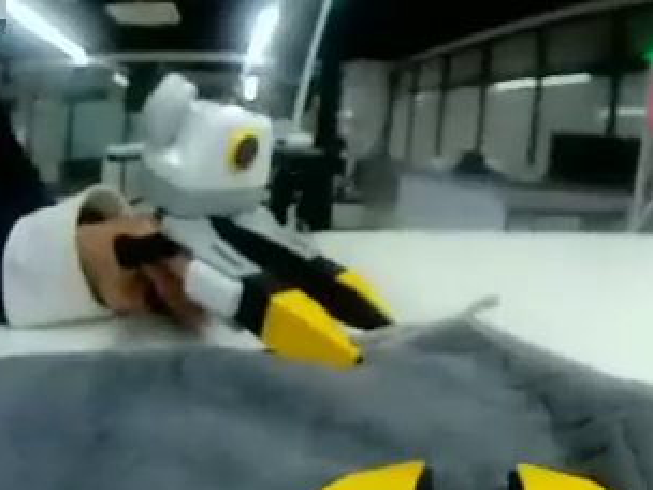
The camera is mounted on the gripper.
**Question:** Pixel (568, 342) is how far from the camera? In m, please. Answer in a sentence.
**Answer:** In camera coordinates, pixel (568, 342) has a depth of 0.281 m.

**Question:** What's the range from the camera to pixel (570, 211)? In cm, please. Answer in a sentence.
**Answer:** Relative to the camera, pixel (570, 211) sits at a depth of 213.6 cm.

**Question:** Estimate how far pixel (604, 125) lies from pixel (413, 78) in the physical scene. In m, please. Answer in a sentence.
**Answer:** Measured in 3D, the distance from pixel (413, 78) to pixel (604, 125) is 2.668 m.

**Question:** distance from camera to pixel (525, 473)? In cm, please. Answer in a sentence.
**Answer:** Relative to the camera, pixel (525, 473) sits at a depth of 9.1 cm.

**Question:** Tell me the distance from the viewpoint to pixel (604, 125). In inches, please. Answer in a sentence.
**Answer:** Looking through the camera, pixel (604, 125) is about 122.3 in away.

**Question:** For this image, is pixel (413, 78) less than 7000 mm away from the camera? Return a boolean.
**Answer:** True

